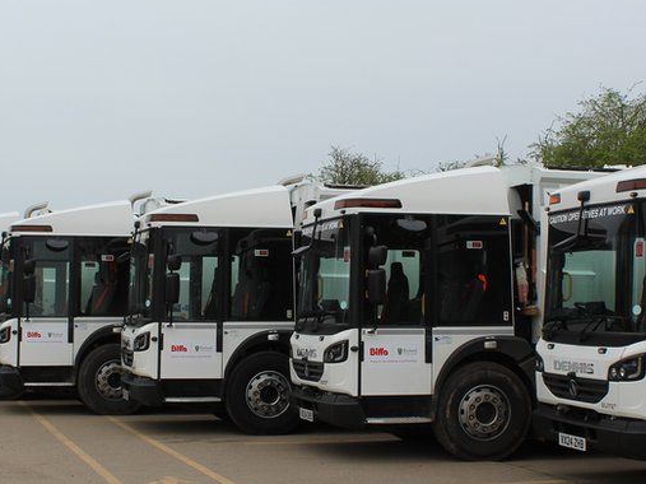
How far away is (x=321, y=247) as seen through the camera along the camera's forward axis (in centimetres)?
1306

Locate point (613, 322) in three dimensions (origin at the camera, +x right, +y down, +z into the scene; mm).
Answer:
(2599, 724, 10063)

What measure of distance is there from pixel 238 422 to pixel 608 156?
18590 millimetres

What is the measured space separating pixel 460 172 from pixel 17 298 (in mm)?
8539

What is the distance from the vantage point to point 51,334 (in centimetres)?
1806

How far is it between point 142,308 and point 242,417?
220 centimetres

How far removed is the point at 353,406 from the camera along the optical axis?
39.7 ft

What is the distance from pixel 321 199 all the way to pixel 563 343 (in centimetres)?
558

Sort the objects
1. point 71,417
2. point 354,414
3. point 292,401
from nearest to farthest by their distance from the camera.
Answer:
point 354,414 → point 292,401 → point 71,417

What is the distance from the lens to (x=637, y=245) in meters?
9.89

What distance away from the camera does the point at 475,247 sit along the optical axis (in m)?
12.6

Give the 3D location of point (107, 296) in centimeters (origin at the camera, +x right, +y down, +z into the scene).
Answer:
(-352, 89, 1835)

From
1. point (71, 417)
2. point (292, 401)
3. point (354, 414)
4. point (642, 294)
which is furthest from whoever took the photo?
point (71, 417)

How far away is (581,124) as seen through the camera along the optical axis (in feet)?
137

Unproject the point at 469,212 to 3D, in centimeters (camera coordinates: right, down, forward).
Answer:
(165, -34, 1266)

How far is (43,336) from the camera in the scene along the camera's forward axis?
59.1ft

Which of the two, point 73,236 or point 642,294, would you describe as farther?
point 73,236

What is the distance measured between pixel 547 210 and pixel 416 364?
2264mm

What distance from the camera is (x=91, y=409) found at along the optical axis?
18.4m

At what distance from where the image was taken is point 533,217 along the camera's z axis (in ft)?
41.9

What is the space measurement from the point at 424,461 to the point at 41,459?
4382 millimetres

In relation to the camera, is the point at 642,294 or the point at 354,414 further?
the point at 354,414

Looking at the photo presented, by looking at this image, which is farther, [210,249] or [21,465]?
[210,249]
